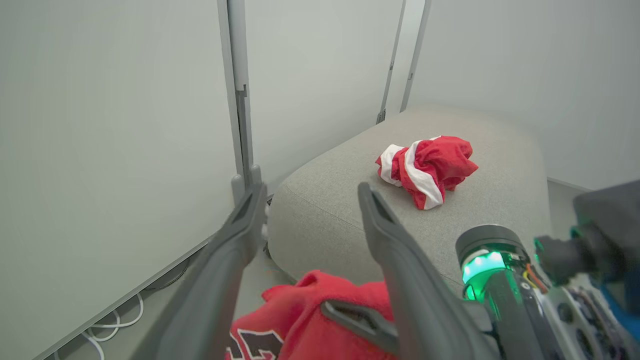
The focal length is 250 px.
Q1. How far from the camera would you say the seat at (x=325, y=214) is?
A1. The depth is 19.1 inches.

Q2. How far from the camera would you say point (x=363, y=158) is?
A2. The depth is 24.6 inches.

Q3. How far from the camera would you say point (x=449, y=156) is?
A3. The depth is 17.0 inches.

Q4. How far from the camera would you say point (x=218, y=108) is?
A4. The depth is 24.5 inches.

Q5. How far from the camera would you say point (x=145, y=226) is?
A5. The depth is 22.1 inches.

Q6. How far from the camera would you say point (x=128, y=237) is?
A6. The depth is 21.0 inches.

